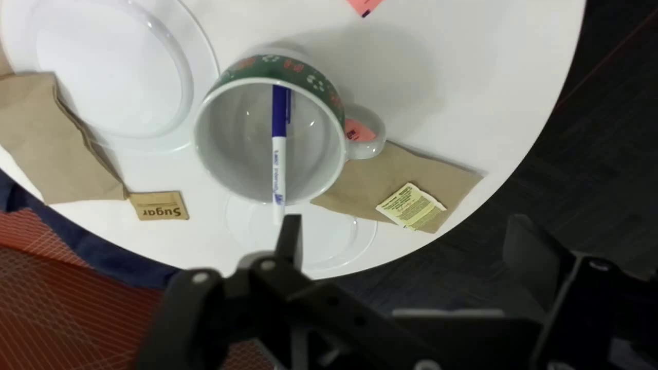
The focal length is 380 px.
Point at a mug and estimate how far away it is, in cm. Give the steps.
Location: (232, 139)
Opposite edges: (230, 192), (329, 80)
Span in pixels = sqrt((329 - 230)^2 + (192 - 80)^2) = 149 px
Physical span ≈ 12.5 cm
Distance = focal length * physical span / span in pixels = 380 * 12.5 / 149 = 31.9 cm
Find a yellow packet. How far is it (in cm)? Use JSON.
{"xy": [409, 207], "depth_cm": 44.3}
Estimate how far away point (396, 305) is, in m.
1.90
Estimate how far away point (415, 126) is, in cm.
38.0
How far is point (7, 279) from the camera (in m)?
0.90
